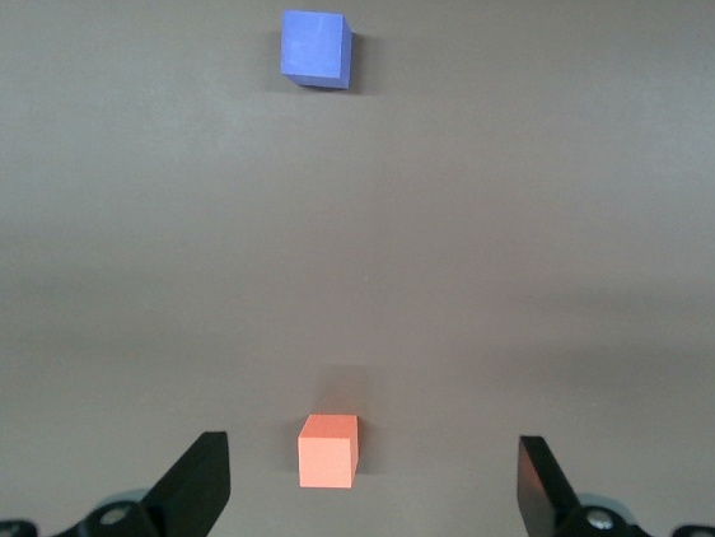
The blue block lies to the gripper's left.
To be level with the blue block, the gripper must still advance 0.350 m.
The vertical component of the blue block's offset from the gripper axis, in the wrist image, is 0.230 m up.
